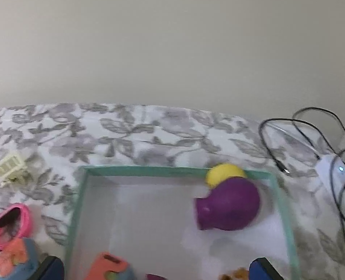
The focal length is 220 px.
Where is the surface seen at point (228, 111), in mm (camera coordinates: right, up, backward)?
(107, 58, -425)

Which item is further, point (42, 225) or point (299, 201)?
point (299, 201)

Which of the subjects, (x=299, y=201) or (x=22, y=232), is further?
(x=299, y=201)

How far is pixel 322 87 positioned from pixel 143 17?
345 millimetres

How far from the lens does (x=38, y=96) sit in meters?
0.421

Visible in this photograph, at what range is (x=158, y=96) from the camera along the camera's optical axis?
417 millimetres

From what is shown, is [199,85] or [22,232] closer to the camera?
[22,232]

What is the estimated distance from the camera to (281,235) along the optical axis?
0.212 metres

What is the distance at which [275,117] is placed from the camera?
41.9 cm

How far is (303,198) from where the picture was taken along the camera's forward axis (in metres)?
0.265

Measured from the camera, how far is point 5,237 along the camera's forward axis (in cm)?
19.3

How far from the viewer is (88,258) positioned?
0.188m

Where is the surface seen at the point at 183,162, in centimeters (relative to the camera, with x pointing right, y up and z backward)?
(1.4, -2.9, -28.3)

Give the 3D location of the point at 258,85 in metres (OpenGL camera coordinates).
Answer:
(0.157, 0.107, -0.384)

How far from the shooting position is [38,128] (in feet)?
1.117

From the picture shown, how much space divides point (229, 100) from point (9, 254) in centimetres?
41.2

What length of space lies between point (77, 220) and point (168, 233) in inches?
3.79

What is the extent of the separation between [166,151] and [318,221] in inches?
9.01

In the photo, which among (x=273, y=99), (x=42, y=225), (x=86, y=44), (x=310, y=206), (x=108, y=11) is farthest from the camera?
(x=273, y=99)

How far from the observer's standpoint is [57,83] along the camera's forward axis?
40.5cm

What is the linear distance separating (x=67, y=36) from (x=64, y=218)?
316mm

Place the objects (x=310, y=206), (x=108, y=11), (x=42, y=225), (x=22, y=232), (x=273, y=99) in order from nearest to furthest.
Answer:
1. (x=22, y=232)
2. (x=42, y=225)
3. (x=310, y=206)
4. (x=108, y=11)
5. (x=273, y=99)

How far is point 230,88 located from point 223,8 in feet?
0.490
